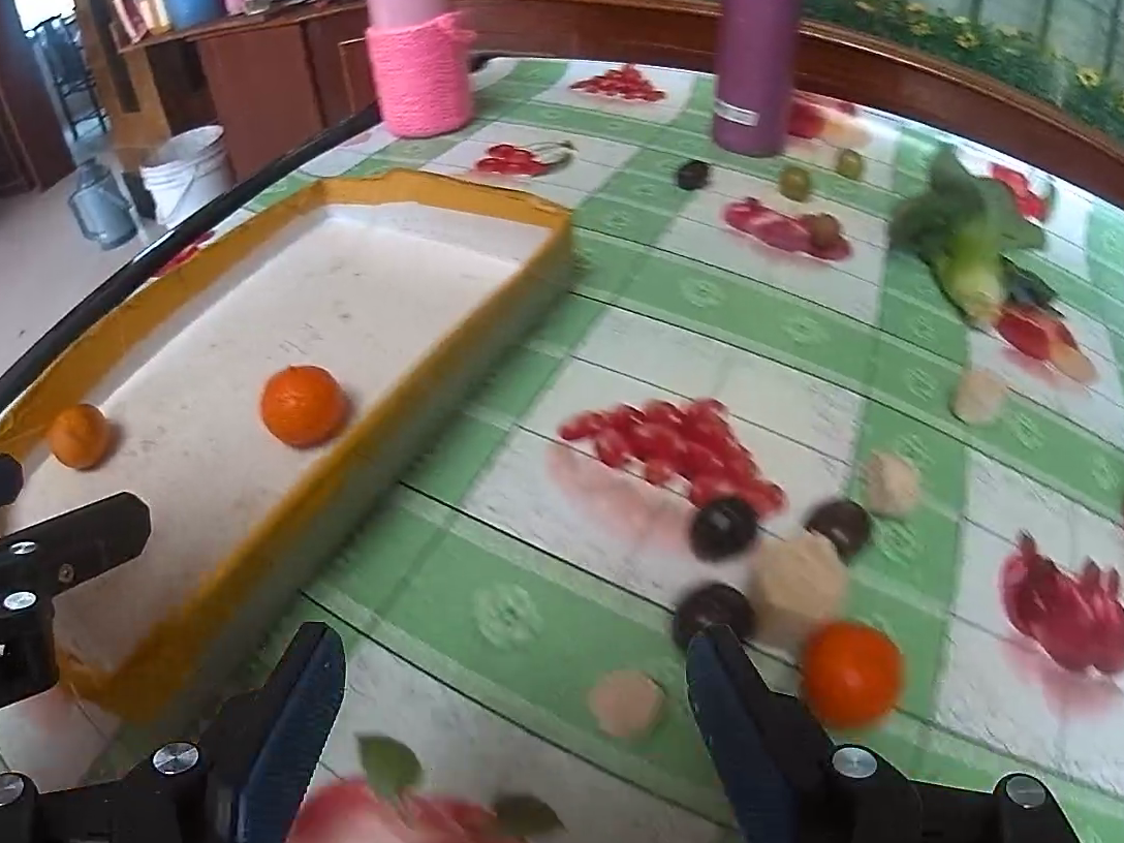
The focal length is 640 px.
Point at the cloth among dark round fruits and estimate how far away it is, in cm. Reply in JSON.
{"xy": [723, 525], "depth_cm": 20.8}
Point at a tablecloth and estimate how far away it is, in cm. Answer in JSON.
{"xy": [721, 316], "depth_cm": 30.3}
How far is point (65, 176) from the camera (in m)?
2.78
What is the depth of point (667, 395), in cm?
27.1
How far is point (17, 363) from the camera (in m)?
0.32
